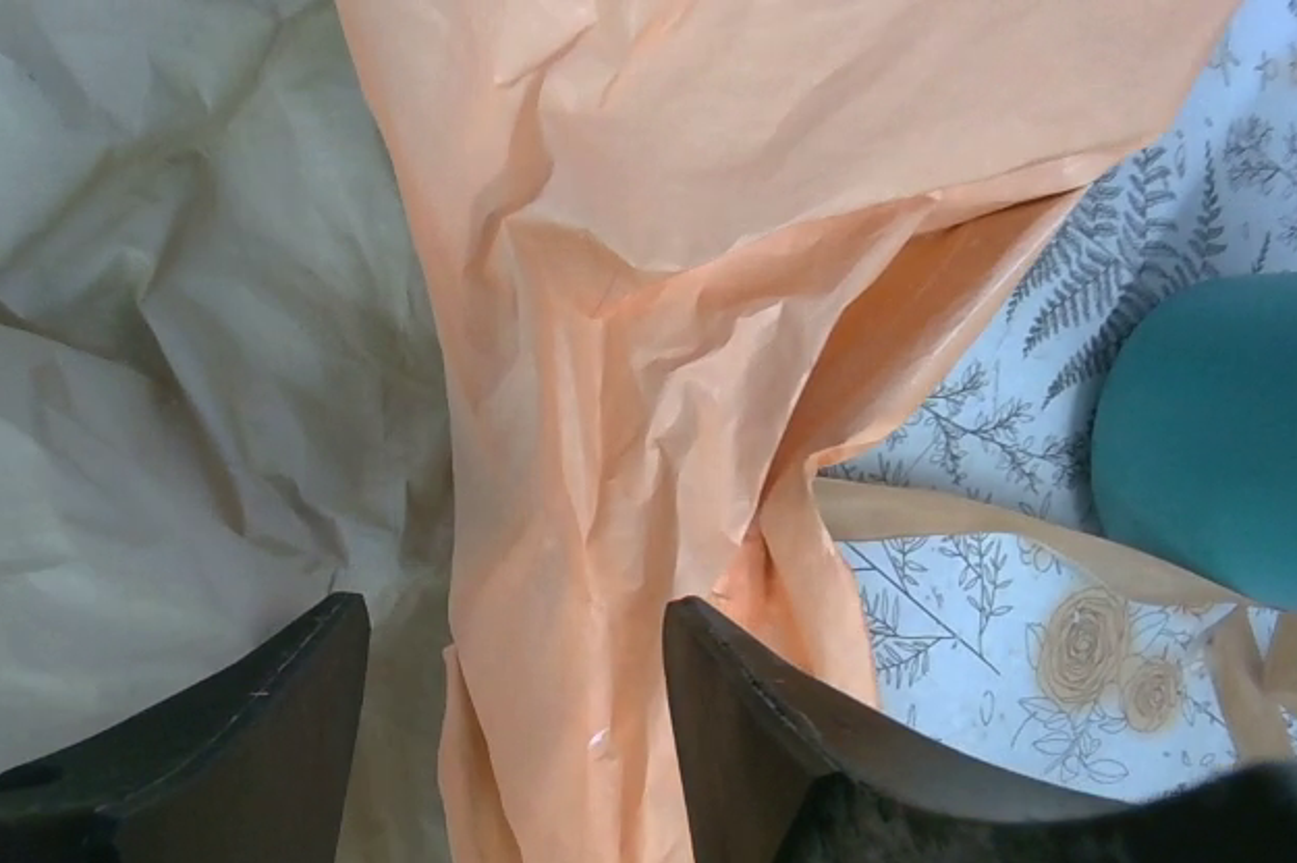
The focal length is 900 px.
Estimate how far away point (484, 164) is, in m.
0.164
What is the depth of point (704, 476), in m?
0.184
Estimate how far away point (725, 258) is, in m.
0.175
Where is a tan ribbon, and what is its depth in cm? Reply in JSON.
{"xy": [1295, 679], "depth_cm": 33.2}
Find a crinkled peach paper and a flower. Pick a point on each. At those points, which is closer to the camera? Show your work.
Crinkled peach paper: pixel (739, 191), depth ≈ 17.0 cm
Flower: pixel (1088, 623), depth ≈ 28.9 cm
Compare the depths: 17.0 < 28.9
Closer: crinkled peach paper
